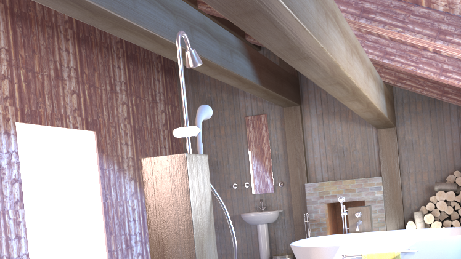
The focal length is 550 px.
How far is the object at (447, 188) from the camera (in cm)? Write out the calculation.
Opposite edges: (434, 186), (460, 188)
Physical size ~ 34.5 cm
Size in pixels = sqrt((460 - 434)**2 + (188 - 186)**2) = 26 px
Distance from the camera = focal length * physical size / size in pixels = 550 * 34.5 / 26 = 729.8 cm
